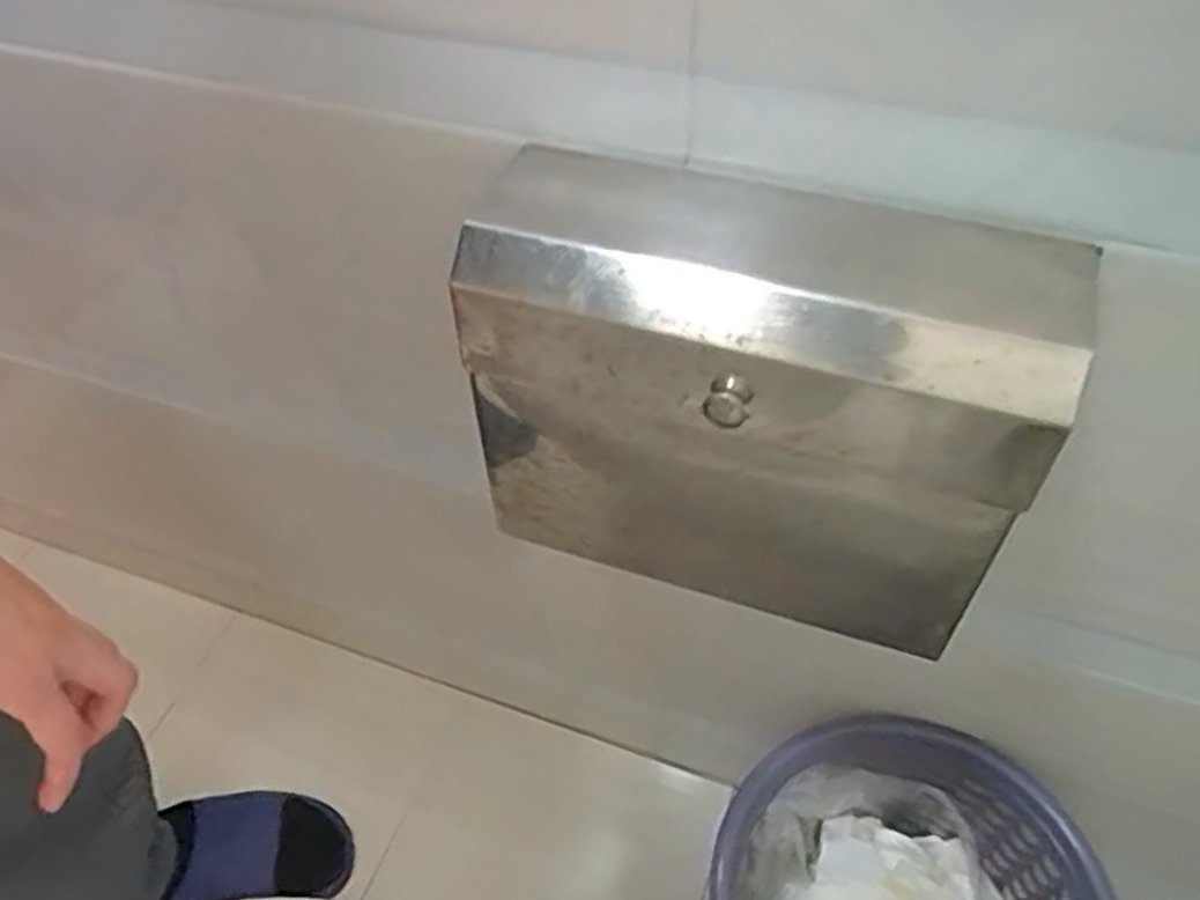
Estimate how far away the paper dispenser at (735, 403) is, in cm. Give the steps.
Edge pixels: (449, 293), (1078, 411)
True size ≈ 29.8 cm
Apparent size = √((1078 - 449)² + (411 - 293)²) = 640 px
Focal length ≈ 890 px
Distance = focal length · true size / apparent size = 890 · 29.8 / 640 = 41.4 cm
